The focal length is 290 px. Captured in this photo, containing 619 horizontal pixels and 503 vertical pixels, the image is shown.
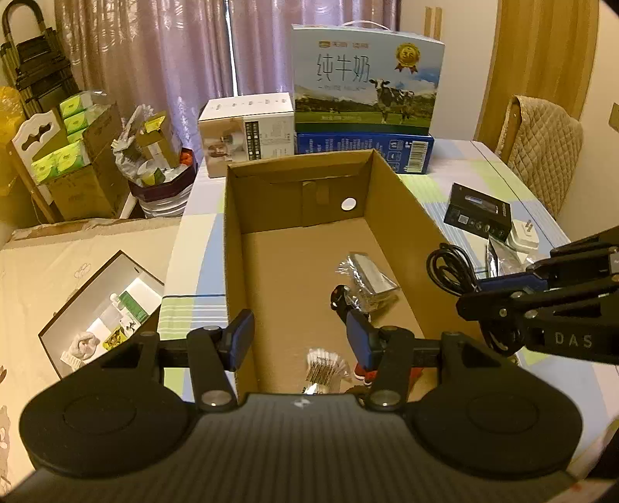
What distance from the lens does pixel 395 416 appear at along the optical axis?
0.053 m

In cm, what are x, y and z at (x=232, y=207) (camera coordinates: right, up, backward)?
(-9.0, 4.9, -36.6)

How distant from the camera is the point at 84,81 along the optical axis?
3.731 feet

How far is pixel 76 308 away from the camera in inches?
21.86

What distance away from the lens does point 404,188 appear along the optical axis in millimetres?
325

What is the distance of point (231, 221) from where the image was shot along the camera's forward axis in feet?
1.094

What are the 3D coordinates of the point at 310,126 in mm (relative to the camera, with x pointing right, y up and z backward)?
(16, 217, -498)

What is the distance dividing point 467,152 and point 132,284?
962mm

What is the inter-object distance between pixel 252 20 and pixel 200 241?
126.3 cm

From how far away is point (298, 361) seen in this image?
1.013ft

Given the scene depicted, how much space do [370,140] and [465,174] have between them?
26.2 cm

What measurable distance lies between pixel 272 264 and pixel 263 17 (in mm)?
1317

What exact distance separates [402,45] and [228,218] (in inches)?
15.98

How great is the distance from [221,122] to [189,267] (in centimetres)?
26.9

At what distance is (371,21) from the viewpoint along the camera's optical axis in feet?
3.429

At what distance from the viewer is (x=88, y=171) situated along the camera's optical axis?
31.33 inches

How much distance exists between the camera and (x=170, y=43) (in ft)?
3.621

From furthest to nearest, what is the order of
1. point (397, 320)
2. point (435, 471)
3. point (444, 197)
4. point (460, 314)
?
point (444, 197), point (397, 320), point (460, 314), point (435, 471)

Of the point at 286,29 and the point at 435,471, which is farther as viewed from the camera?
the point at 286,29

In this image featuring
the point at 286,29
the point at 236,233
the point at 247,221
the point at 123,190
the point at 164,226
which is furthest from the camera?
the point at 286,29

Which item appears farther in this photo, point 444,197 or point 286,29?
point 286,29

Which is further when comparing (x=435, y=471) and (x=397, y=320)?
(x=397, y=320)

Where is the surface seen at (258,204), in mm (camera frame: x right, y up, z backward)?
(-63, 59, -415)
